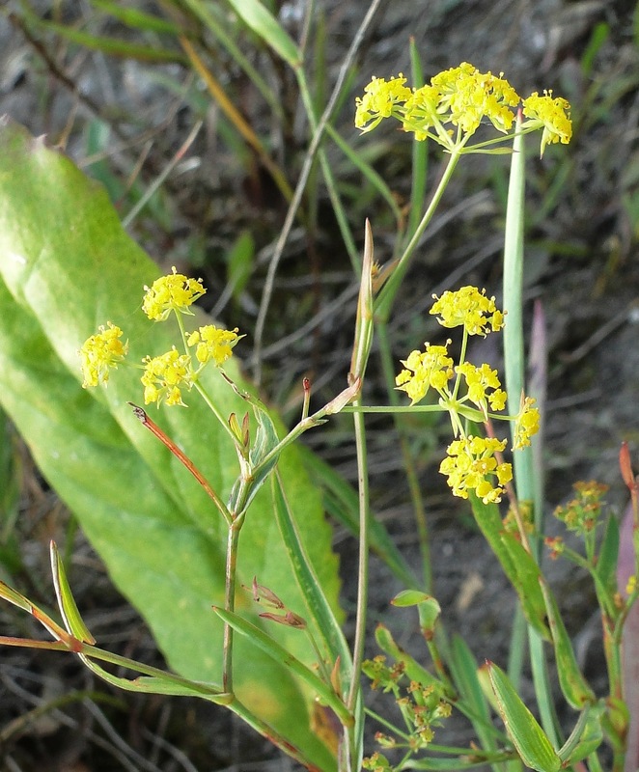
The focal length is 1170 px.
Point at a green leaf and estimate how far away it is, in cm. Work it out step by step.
Pixel: (310, 581)
Edge pixels: (271, 479), (347, 675)
Size in pixels = sqrt((347 - 271)^2 + (675 - 479)^2) = 210 px
True size ≈ 2.8 cm
Distance = focal length * true size / size in pixels = 1170 * 2.8 / 210 = 15.6 cm
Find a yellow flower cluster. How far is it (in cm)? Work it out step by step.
Pixel: (478, 393)
Edge pixels: (449, 292), (489, 501)
Size in pixels = sqrt((489 - 449)^2 + (501 - 292)^2) = 213 px
True size ≈ 2.4 cm
Distance = focal length * true size / size in pixels = 1170 * 2.4 / 213 = 13.2 cm
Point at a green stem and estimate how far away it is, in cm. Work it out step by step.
Pixel: (361, 560)
Edge pixels: (352, 710), (358, 398)
Size in pixels = sqrt((358 - 352)^2 + (710 - 398)^2) = 312 px
True size ≈ 3.6 cm
Distance = focal length * true size / size in pixels = 1170 * 3.6 / 312 = 13.5 cm
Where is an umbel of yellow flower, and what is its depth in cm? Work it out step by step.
Pixel: (459, 106)
Edge pixels: (355, 100), (568, 114)
Size in pixels = sqrt((568 - 355)^2 + (114 - 100)^2) = 213 px
True size ≈ 2.5 cm
Distance = focal length * true size / size in pixels = 1170 * 2.5 / 213 = 13.7 cm
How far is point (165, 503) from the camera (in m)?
0.189
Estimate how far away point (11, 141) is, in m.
0.170
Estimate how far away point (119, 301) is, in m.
0.173
